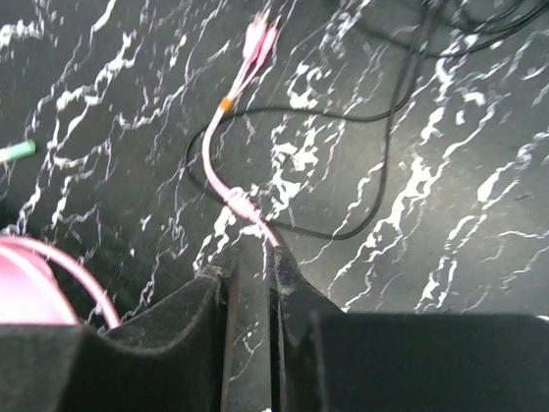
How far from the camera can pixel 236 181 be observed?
0.413 m

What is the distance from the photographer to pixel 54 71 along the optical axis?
454mm

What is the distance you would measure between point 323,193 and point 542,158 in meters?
0.186

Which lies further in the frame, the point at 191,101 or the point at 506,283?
the point at 191,101

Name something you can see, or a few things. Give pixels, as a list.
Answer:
- thin black cords (391, 113)

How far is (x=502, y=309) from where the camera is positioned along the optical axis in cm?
36.4

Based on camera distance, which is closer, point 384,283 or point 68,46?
point 384,283

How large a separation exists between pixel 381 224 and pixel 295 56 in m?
0.175

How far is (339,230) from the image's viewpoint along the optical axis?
1.288 feet

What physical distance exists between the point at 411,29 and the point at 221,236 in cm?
25.7

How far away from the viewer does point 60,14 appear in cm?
45.1

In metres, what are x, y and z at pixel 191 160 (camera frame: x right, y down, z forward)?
(-0.083, -0.045, 0.423)

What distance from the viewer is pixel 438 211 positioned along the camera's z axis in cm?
37.4

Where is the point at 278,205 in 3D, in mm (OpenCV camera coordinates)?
(4, -1, 405)

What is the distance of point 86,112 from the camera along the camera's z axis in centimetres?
44.7

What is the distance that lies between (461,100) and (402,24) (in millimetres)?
86

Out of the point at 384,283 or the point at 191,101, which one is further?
the point at 191,101

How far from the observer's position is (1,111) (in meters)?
0.470
